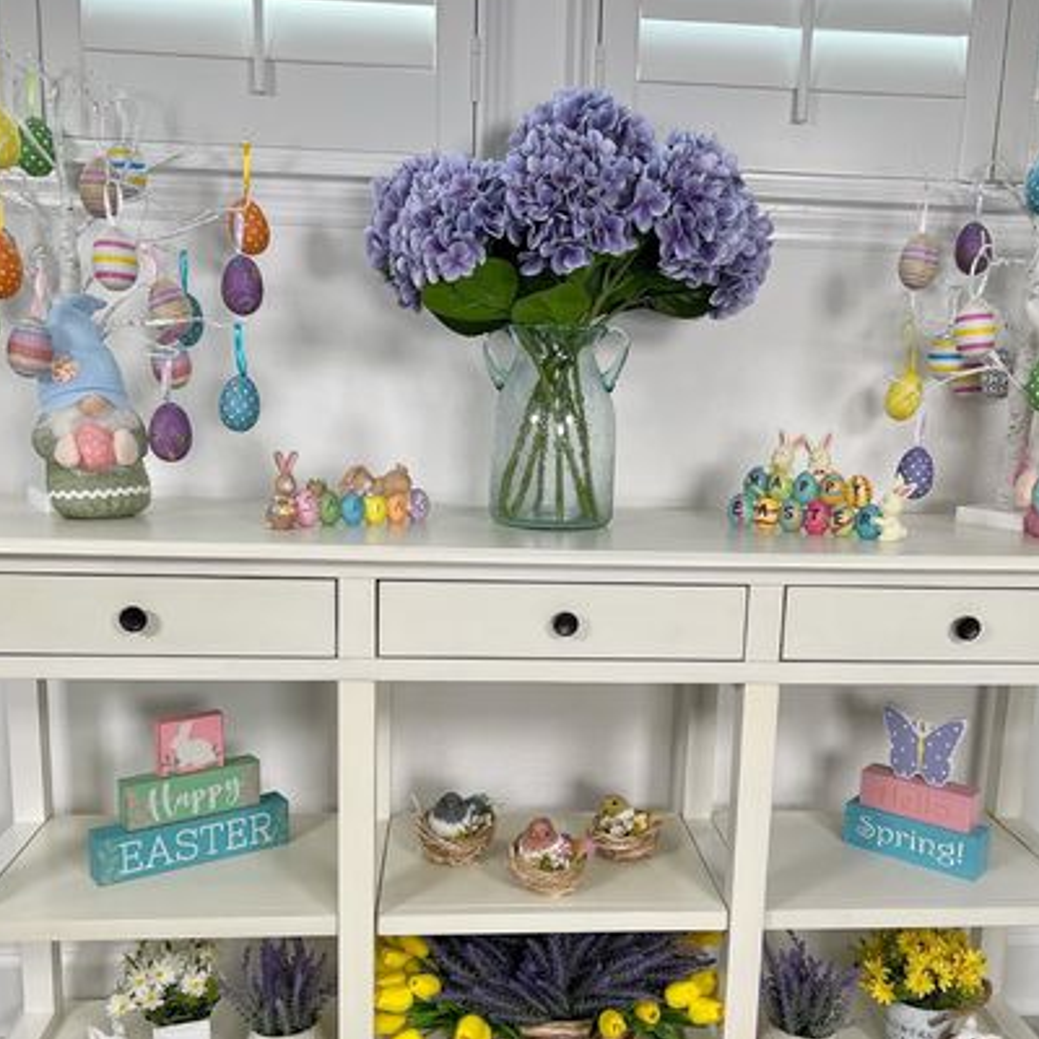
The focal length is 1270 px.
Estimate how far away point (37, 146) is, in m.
1.625
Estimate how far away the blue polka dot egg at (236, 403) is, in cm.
170.9
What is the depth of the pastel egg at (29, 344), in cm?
157.6
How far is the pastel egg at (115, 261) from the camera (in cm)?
162.9
